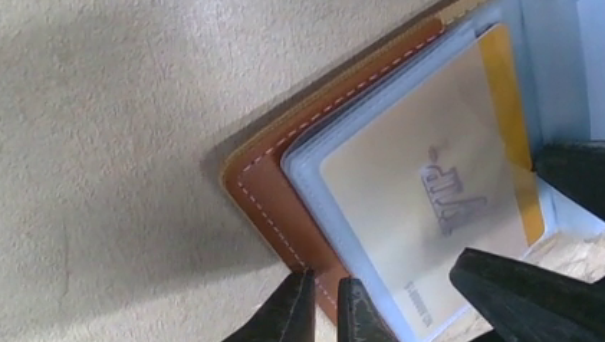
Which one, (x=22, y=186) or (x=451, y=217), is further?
(x=451, y=217)

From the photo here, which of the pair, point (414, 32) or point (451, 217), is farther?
point (451, 217)

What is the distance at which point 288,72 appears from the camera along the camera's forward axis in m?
0.128

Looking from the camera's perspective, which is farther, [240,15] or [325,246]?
[325,246]

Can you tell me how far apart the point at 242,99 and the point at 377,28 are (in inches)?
1.27

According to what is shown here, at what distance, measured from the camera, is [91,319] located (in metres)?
0.143

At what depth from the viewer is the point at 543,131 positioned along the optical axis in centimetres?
15.8

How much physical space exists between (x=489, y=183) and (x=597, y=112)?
33 mm

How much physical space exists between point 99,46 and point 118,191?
0.031 m

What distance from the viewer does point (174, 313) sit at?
15.3cm

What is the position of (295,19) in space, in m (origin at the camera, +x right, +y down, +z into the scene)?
(-0.001, -0.030, 0.122)

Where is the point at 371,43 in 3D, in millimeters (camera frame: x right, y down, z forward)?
(15, -27, 132)

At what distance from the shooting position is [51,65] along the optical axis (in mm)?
109

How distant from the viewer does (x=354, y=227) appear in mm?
144

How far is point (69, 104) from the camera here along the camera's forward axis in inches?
4.48

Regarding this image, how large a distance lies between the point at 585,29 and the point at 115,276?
119mm

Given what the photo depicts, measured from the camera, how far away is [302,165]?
12.9 cm

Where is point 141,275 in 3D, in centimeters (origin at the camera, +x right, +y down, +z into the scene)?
(-3.6, 2.4, 14.2)

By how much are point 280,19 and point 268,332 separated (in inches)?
2.31

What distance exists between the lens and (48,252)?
0.129 metres

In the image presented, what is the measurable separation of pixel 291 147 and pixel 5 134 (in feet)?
0.171
